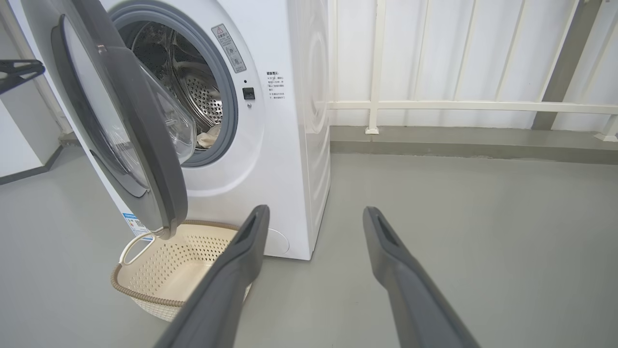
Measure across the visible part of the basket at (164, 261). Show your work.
Physical size ≈ 21.6 cm
Opposite edges: (135, 301), (195, 221)
Size in the image = √((195 - 135)² + (301 - 221)²) = 100 px
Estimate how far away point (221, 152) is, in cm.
51.8
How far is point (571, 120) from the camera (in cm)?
108.9
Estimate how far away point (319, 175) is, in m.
0.66
